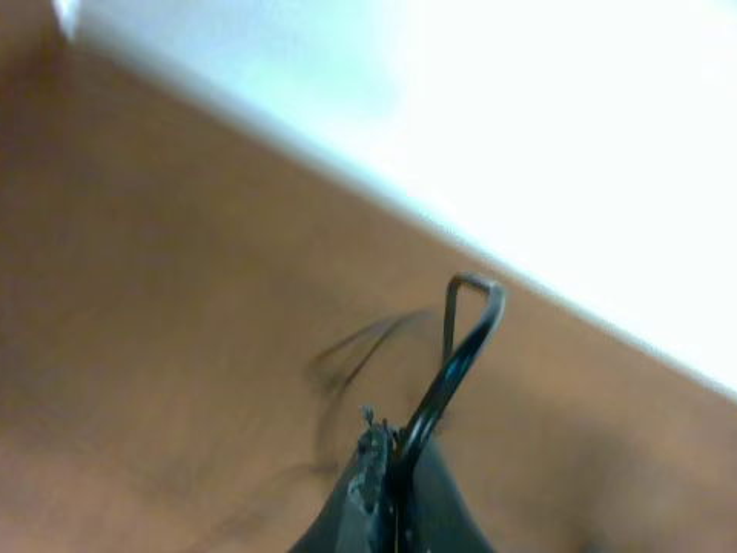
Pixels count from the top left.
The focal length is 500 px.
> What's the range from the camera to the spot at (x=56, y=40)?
621 mm
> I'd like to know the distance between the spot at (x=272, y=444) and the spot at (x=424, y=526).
448 mm
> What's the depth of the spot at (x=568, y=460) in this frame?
543 mm
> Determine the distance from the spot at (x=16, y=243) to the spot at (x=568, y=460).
614 mm
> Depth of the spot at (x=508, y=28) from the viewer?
420 mm
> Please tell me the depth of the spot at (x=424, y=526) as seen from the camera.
61 mm
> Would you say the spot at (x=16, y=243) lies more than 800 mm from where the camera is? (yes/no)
No
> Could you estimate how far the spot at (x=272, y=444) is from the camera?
479 mm
